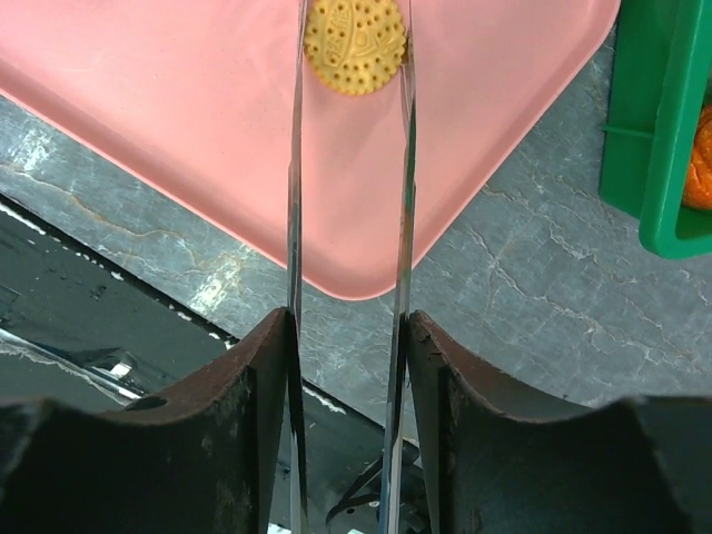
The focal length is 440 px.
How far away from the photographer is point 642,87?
21.4 centimetres

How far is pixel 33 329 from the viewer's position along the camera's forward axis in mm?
236

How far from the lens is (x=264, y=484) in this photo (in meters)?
0.097

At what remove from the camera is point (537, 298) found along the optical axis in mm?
294

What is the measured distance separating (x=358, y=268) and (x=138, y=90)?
14.2cm

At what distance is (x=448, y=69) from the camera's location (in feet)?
0.719

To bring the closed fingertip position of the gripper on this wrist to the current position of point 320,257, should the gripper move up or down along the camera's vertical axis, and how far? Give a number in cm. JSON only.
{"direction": "up", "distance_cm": 2.4}

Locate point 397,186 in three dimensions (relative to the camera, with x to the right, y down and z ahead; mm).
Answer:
(24, -45, 240)

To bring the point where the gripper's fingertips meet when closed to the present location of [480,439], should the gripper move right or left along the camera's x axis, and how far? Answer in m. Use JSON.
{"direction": "right", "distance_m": 0.020}

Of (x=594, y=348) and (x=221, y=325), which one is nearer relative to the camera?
(x=221, y=325)

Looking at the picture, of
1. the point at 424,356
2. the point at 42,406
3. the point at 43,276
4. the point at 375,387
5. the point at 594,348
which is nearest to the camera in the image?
the point at 42,406

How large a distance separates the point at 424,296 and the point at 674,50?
171mm

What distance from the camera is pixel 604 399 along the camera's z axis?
13.76 inches

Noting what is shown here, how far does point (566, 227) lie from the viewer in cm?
27.5

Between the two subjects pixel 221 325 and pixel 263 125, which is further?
pixel 221 325

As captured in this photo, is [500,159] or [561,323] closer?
[500,159]

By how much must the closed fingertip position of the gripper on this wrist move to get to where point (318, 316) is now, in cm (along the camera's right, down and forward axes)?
(-2.0, 1.2, 11.9)

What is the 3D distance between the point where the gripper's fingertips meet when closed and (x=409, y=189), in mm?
111

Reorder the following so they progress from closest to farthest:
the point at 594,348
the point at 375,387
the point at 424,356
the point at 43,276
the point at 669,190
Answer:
the point at 424,356 < the point at 669,190 < the point at 43,276 < the point at 375,387 < the point at 594,348

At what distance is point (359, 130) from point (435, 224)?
2.67 inches

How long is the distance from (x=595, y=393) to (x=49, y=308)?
382mm

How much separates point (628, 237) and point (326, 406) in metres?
0.232

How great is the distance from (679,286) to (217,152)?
32.8 centimetres

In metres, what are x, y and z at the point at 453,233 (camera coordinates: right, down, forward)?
(0.059, -0.021, 0.262)

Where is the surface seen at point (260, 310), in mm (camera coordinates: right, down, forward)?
(-55, 25, 259)

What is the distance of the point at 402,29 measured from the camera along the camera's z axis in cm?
20.0

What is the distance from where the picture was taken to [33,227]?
0.216 metres
